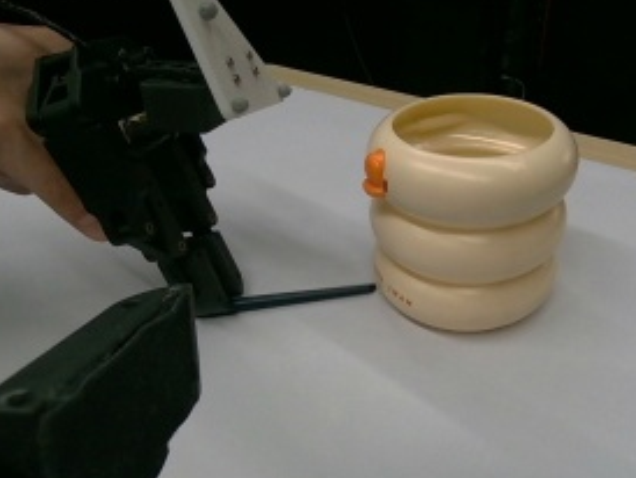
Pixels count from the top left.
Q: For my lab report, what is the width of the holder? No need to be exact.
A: about 10 centimeters
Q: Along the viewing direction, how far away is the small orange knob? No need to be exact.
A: about 23 centimeters
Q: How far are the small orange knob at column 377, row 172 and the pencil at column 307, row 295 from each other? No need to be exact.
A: about 10 centimeters
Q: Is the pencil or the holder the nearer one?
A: the holder
